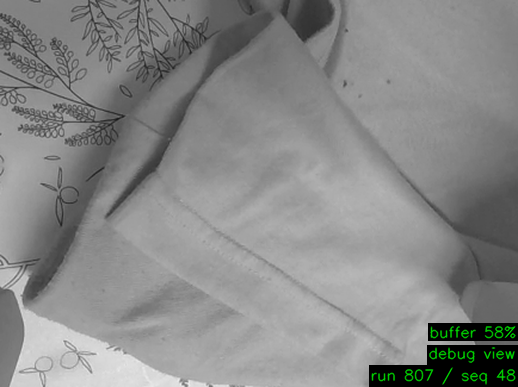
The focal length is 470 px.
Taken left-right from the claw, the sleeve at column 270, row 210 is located 12 mm right.
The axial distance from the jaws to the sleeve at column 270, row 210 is 95 mm.
